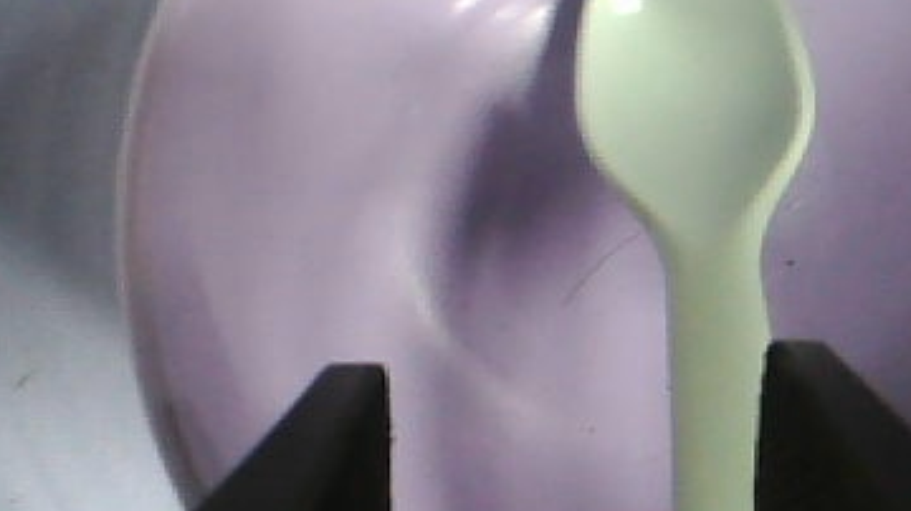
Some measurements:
Query: Before grasping the spoon at (694, 97), does the gripper need to go left? (Y/N)
Result: N.
Query: In the wrist camera image, does the gripper need to move up or down to point straight at the spoon at (694, 97)?
Result: up
Query: How far should the end effector advance along its axis to be level with the spoon at (694, 97) in centimeters?
Result: 6.4
